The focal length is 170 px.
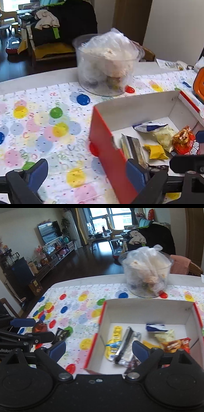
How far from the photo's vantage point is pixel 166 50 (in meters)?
1.13

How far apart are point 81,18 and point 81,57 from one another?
1561 millimetres

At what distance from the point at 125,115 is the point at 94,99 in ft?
0.47

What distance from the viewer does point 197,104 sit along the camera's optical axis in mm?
605

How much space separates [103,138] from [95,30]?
1962mm

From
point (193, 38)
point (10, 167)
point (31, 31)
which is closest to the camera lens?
point (10, 167)

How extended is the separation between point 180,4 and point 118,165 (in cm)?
112.1

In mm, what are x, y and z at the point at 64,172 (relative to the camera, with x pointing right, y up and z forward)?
(-79, -151, 330)

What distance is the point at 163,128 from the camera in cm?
41.8

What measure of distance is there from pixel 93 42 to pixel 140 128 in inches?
10.84

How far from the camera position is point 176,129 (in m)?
0.48

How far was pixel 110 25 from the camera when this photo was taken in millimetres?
2190

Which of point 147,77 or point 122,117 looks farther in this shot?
point 147,77

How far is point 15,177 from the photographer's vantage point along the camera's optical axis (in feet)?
0.26

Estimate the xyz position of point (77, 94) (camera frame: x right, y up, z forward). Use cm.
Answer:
(-8.0, 2.5, 53.6)

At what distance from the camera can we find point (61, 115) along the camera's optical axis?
0.46 metres

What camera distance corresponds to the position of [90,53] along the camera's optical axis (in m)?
0.47

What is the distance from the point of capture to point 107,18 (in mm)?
2100

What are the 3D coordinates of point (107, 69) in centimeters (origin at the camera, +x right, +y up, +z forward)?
(1.6, 9.7, 49.1)

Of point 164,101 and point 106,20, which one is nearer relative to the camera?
point 164,101

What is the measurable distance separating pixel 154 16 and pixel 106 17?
3.649 ft

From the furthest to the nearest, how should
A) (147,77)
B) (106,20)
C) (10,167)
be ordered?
(106,20) → (147,77) → (10,167)

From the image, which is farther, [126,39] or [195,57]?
[195,57]
